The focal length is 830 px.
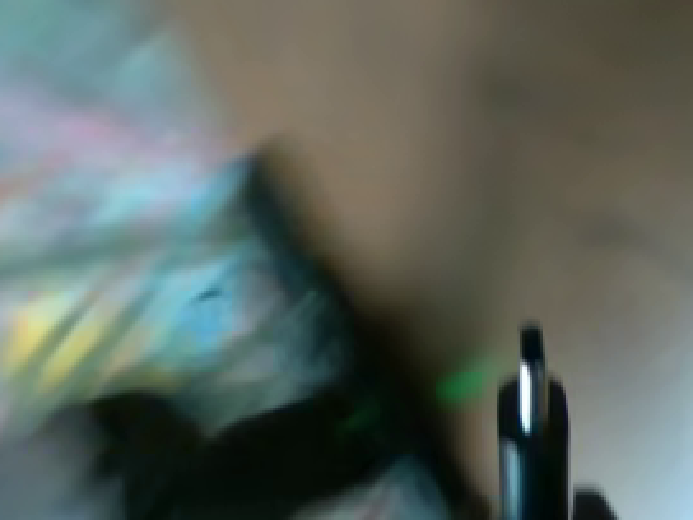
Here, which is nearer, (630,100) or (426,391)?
(630,100)

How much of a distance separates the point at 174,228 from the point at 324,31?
0.785 metres

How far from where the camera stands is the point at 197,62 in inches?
24.61

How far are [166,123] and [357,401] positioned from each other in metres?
0.679

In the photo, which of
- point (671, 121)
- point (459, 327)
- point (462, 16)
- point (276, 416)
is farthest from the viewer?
point (276, 416)

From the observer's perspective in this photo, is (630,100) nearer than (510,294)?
Yes

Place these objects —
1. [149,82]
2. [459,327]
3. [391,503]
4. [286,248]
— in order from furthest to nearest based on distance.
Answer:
[149,82], [286,248], [391,503], [459,327]

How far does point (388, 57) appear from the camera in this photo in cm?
42.0

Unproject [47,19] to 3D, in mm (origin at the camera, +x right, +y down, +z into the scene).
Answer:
(-293, -242, 900)

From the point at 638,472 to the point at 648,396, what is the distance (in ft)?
0.114

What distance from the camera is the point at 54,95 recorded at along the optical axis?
0.975m

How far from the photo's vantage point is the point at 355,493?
434 millimetres

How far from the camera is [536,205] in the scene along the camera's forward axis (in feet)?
1.135

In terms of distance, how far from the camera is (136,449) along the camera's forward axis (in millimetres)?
399

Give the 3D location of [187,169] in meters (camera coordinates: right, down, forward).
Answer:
(-0.199, -0.118, 1.134)

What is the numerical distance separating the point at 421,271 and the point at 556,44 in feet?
0.487

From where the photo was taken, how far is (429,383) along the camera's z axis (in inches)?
17.33

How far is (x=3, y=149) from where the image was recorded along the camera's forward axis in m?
1.005

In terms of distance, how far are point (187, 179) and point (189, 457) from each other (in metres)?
0.778

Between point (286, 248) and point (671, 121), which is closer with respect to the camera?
point (671, 121)

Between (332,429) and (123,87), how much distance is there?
655mm

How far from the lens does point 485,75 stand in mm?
360

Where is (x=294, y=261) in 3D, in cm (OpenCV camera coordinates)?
(-2.9, 0.1, 51.7)
